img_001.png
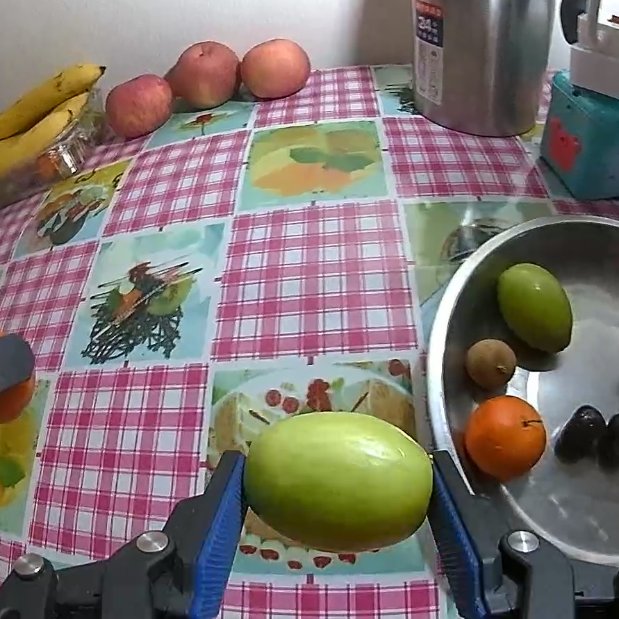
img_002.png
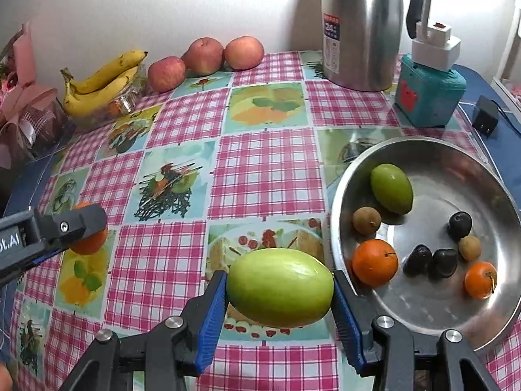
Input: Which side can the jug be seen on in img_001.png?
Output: right
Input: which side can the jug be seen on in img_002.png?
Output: right
